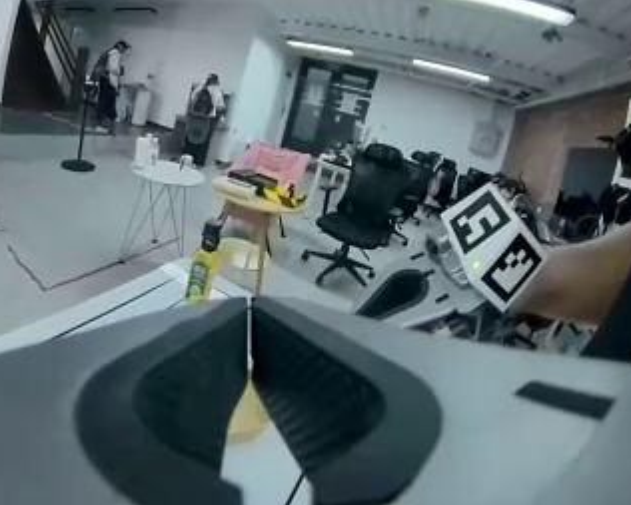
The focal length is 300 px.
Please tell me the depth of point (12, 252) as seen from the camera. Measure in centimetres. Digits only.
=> 134
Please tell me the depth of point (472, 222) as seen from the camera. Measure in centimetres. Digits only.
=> 28
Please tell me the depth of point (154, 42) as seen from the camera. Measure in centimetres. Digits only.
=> 376
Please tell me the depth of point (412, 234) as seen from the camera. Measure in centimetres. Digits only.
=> 439
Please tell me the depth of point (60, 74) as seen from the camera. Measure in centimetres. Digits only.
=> 384
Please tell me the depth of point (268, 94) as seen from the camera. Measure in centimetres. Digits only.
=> 462
